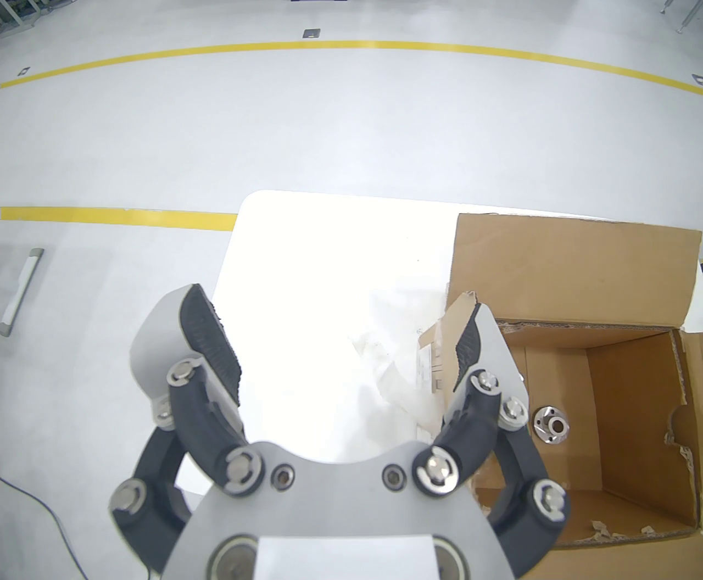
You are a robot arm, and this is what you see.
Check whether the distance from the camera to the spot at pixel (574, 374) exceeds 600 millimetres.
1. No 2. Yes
1. No
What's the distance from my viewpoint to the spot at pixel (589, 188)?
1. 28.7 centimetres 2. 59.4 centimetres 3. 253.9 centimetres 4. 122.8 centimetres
4. 122.8 centimetres
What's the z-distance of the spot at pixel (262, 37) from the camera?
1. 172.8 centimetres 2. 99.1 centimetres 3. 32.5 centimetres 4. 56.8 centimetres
1. 172.8 centimetres
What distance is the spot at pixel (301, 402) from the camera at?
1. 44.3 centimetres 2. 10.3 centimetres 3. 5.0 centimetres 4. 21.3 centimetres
1. 44.3 centimetres
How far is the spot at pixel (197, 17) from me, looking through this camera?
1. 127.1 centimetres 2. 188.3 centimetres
2. 188.3 centimetres
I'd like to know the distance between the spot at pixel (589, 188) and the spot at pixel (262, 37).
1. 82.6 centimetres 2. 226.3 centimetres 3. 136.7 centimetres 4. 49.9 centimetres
2. 226.3 centimetres
